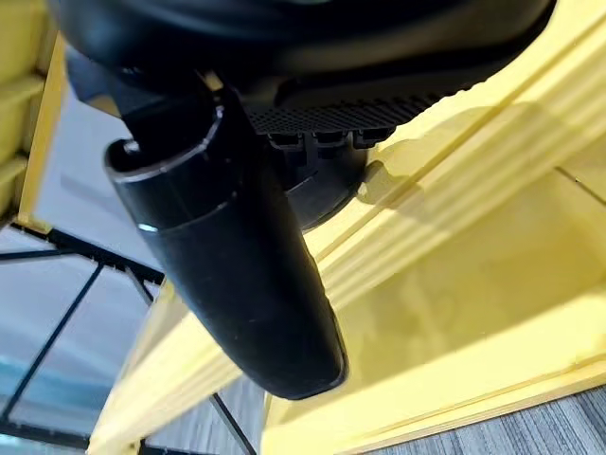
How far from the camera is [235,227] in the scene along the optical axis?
0.06m

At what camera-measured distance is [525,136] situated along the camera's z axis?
0.13 metres

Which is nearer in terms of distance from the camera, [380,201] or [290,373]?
[290,373]

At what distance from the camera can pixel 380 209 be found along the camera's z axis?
0.508 feet

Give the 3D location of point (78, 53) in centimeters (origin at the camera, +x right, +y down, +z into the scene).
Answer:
(-3.7, -3.0, 4.6)

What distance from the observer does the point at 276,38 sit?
0.133ft

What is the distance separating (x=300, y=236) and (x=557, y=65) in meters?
0.14

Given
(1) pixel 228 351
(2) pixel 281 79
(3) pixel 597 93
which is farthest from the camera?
(3) pixel 597 93

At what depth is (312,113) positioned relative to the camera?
6.2cm

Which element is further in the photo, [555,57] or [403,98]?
[555,57]

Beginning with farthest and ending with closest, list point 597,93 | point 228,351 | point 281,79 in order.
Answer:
point 597,93, point 228,351, point 281,79

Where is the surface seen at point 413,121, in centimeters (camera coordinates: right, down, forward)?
(6.2, -6.4, 16.0)

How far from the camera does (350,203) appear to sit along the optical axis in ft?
0.54

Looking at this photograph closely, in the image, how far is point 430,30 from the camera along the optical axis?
0.04 metres

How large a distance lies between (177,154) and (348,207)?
0.12 meters

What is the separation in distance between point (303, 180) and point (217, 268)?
0.370ft

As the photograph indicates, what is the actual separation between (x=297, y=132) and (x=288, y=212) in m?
0.02

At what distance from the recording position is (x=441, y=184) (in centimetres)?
14.4

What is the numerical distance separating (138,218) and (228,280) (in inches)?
0.82

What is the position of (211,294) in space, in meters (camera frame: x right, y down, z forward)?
(-0.020, 0.012, 0.061)

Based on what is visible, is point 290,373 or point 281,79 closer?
point 281,79

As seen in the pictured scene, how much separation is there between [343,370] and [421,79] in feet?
0.26

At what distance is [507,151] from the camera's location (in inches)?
5.35
